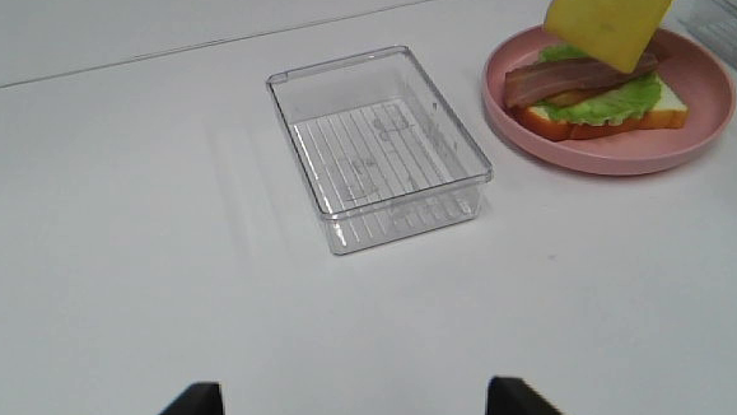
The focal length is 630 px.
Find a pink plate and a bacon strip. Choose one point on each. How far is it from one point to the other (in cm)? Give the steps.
Pink plate: at (691, 70), depth ≈ 57.2 cm
Bacon strip: at (530, 83), depth ≈ 55.2 cm
Gap across the image ≈ 15.2 cm
Depth gap = 57.2 - 55.2 = 2.0 cm
Straight-line distance = √(gap across the image² + depth gap²) = √(15.2² + 2.0²) = 15.3 cm
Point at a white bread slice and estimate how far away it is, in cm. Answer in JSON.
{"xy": [668, 113], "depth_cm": 53.4}
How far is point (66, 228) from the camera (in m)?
0.511
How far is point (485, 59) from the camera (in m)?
0.643
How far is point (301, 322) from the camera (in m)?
0.437
